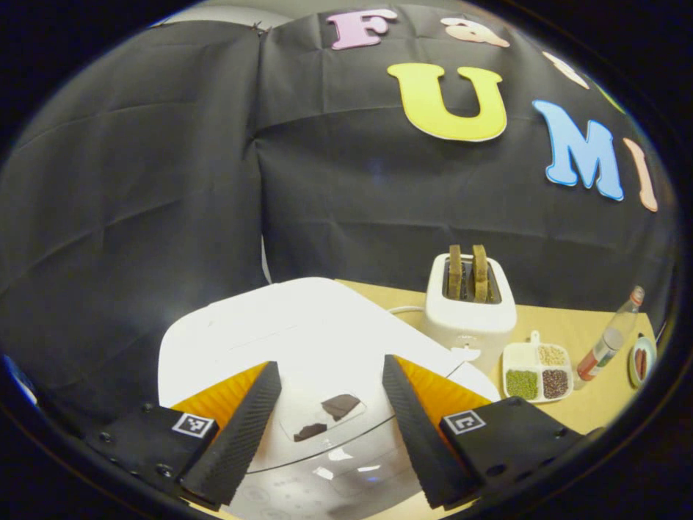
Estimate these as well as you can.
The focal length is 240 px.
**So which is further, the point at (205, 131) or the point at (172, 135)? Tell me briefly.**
I think the point at (205, 131).

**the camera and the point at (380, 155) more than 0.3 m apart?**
yep

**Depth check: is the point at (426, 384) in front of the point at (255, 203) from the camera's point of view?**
yep

